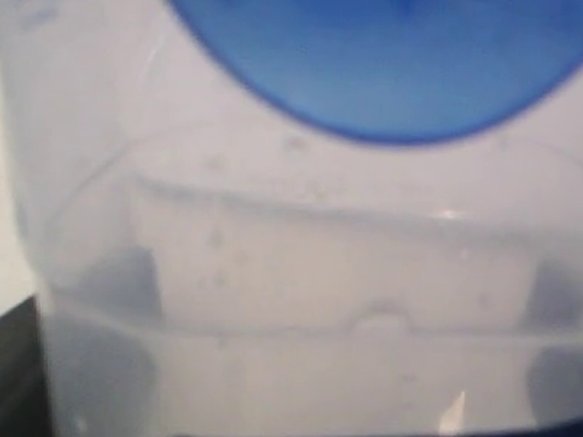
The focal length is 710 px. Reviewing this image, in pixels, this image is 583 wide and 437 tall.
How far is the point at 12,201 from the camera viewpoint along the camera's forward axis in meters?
0.297

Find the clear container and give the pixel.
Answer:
(369, 268)

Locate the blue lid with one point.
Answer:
(399, 23)

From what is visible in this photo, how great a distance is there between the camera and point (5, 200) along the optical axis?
0.294 metres

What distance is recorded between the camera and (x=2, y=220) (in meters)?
0.286

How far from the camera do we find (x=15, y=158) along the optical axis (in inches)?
12.48
